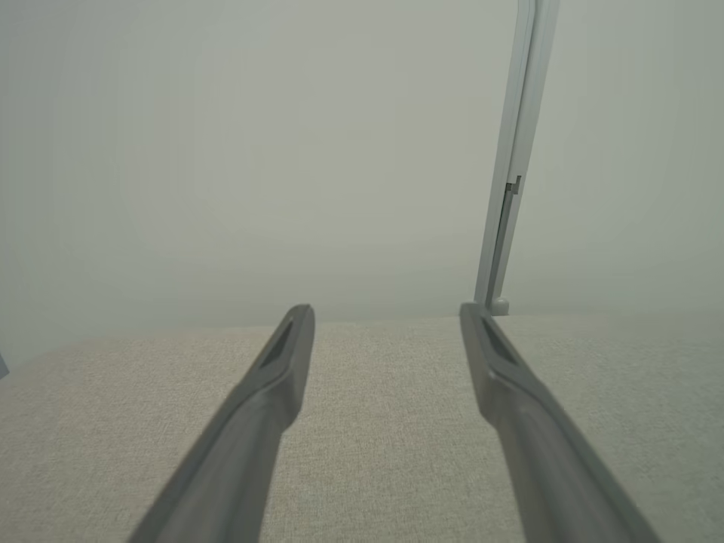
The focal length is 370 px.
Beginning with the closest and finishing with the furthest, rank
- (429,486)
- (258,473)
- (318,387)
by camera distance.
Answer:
(258,473) → (429,486) → (318,387)

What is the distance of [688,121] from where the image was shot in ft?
2.15

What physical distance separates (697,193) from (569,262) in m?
0.31

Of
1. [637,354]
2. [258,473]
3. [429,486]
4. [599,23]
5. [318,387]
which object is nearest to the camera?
[258,473]

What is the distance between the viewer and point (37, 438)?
29.6cm

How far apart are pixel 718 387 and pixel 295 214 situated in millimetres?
635

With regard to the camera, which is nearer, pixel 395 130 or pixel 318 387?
pixel 318 387

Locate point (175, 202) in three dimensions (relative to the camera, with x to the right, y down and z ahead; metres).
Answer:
(-0.318, -0.118, 0.663)

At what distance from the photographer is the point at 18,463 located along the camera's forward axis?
27.3 centimetres

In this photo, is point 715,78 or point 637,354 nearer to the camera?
point 637,354

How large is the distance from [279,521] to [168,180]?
23.33 inches

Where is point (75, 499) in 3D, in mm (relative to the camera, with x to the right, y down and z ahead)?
(-187, 150, 242)

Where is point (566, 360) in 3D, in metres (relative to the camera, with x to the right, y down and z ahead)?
(0.216, 0.094, 0.364)

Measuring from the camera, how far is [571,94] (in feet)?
2.09

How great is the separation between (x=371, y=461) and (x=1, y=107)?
75.2 centimetres

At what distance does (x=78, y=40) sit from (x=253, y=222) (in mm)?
355

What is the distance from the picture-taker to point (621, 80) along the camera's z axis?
2.062ft

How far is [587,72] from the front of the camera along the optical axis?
0.62 m

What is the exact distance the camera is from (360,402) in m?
0.32

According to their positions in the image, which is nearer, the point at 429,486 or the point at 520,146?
the point at 429,486

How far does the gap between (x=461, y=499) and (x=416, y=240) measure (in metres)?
0.54

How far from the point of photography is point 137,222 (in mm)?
671

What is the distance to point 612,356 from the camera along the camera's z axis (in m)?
0.37
